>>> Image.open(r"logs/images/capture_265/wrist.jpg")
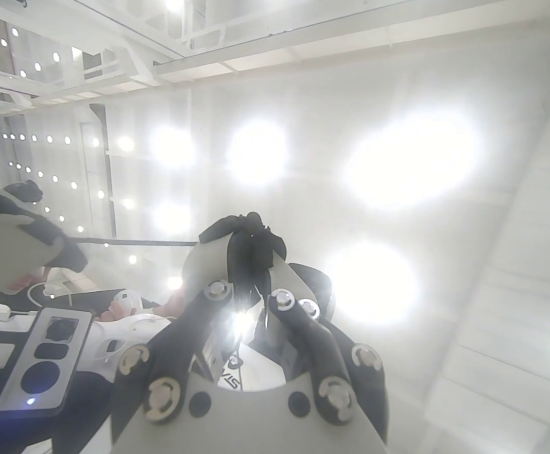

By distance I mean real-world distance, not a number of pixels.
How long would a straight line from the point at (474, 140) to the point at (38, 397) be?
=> 21.0 ft
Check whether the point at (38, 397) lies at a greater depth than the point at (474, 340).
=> no
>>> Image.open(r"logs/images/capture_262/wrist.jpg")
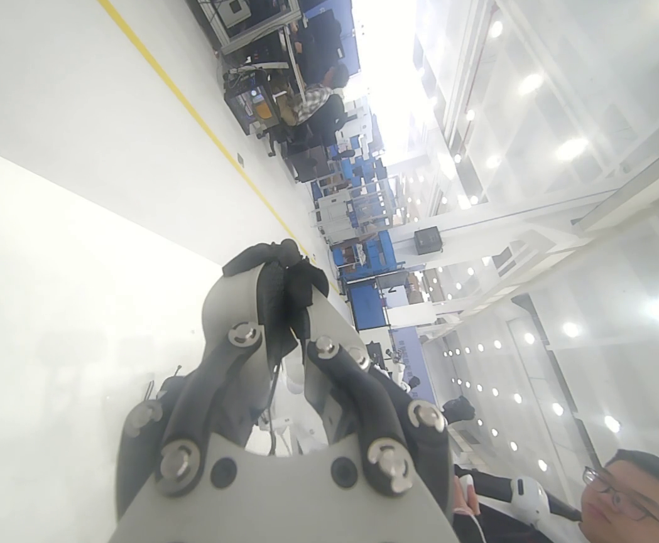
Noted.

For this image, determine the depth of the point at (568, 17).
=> 20.8 ft
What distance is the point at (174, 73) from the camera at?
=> 6.3 ft
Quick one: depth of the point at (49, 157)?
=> 3.0 ft
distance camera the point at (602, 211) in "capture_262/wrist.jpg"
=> 23.4 ft
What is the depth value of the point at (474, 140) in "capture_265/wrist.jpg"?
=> 16.0 ft
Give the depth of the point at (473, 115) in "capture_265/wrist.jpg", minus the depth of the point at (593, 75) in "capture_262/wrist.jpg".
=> -5.8 ft
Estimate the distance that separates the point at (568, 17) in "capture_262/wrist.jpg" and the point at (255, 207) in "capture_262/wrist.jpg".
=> 25.6 ft
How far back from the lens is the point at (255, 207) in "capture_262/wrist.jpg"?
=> 9.4 ft
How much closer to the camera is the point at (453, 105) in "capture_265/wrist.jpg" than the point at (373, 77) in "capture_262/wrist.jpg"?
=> 6.1 ft
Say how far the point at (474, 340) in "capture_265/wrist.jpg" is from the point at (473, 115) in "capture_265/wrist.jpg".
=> 15.0 ft
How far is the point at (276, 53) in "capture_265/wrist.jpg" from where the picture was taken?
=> 19.5 ft
